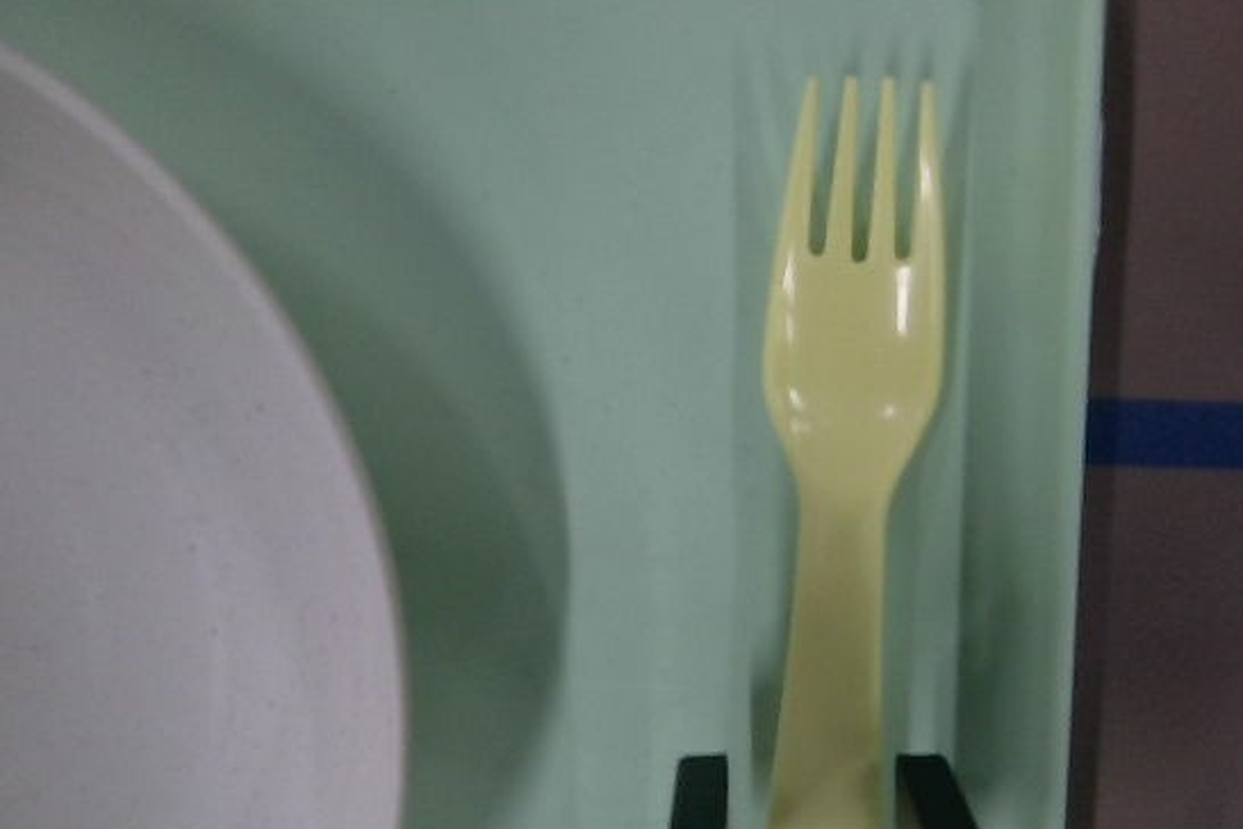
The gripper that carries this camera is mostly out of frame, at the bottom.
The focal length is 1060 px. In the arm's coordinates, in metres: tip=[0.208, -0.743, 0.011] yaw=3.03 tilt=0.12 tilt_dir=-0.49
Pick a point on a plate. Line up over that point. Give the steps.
Plate: pixel (206, 707)
Going straight down, the gripper lands at: (811, 824)
Gap right in the image ~ -0.100 m
Gap up in the image ~ 0.015 m
Image right, in the arm's axes = (cos(yaw), sin(yaw)) = (cos(3.03), sin(3.03)) = (-0.994, 0.111)
Image up, in the arm's axes = (-sin(yaw), cos(yaw)) = (-0.111, -0.994)
Move = gap right * image right + gap up * image up = -0.100 * (-0.994, 0.111) + 0.015 * (-0.111, -0.994) = (0.098, -0.026) m
Target = tip + move = (0.208, -0.743) + (0.098, -0.026) = (0.306, -0.769) m
Distance to move = sqrt(0.098**2 + (-0.026)**2) = 0.101 m
Already lined up (within 0.02 m)? 0.101 >= 0.02, so no
